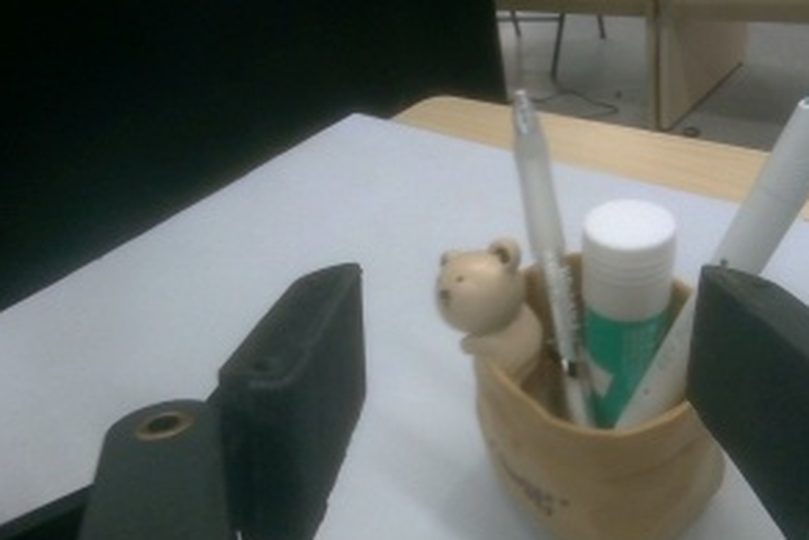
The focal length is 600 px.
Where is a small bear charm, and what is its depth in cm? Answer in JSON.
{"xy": [483, 308], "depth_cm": 17.2}
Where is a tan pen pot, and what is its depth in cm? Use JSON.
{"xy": [613, 488], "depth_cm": 16.7}
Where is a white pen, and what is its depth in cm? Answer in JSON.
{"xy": [544, 228], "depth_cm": 19.6}
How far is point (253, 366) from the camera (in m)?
0.070
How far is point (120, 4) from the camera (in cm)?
88.4
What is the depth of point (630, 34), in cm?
238.6
